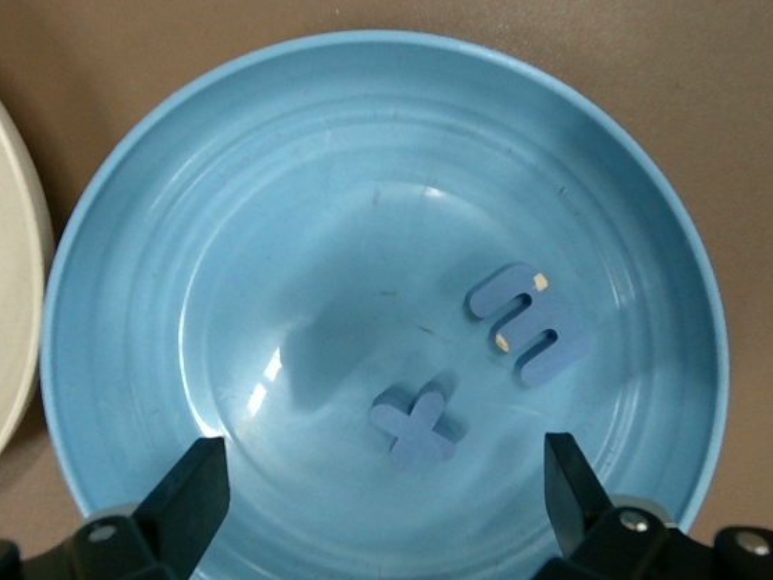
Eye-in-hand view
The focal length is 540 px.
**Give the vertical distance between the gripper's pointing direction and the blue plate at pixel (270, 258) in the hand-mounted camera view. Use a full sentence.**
The vertical component of the blue plate's offset from the gripper axis, in the wrist image, is 0.055 meters up.

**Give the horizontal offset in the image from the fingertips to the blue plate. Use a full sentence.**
To line the gripper up with the blue plate, it needs to move 0.038 meters to the left.

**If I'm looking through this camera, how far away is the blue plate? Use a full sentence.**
Along the camera's viewing axis, the blue plate is 0.174 meters out.

